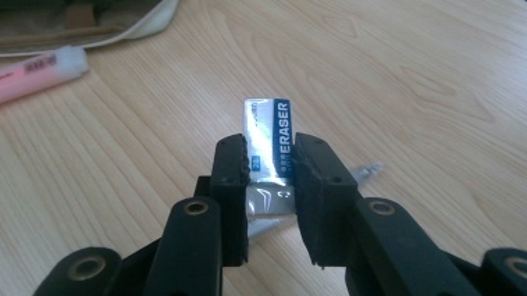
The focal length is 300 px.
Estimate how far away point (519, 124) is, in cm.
17.5
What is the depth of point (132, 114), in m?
0.202
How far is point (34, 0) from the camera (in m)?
0.248
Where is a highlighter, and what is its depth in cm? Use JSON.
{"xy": [57, 67], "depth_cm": 21.0}
